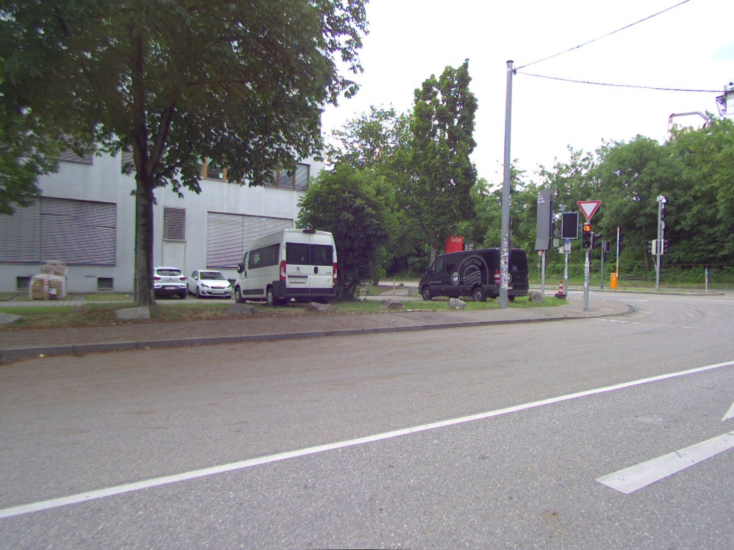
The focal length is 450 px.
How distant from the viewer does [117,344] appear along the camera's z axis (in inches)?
327

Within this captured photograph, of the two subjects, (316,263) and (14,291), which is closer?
(316,263)

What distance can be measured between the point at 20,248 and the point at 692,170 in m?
45.1

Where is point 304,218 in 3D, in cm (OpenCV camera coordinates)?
(-258, -223, 1861)

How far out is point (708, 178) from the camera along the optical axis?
3575cm

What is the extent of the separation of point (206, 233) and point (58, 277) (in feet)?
30.5

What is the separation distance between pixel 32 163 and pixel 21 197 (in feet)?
12.8

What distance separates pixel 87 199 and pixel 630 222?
48.1 meters

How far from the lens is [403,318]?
489 inches

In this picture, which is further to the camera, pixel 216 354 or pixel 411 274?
pixel 411 274

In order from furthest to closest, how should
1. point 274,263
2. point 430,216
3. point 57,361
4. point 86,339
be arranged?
point 430,216 > point 274,263 > point 86,339 > point 57,361

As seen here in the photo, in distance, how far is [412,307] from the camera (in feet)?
49.6

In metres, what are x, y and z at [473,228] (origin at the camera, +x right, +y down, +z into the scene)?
(15.23, -6.49, 65.11)

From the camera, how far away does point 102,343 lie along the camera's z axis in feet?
26.9

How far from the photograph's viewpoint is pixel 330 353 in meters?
8.22

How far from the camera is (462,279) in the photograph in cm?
2034

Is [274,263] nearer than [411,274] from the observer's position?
Yes

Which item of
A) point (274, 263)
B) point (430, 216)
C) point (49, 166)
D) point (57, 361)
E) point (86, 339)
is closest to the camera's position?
point (57, 361)

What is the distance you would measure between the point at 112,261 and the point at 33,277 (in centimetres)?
597

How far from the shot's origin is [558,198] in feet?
172

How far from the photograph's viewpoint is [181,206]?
2750cm

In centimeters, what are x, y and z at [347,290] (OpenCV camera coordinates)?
(-84, 65, 1910)

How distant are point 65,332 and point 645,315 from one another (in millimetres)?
16821
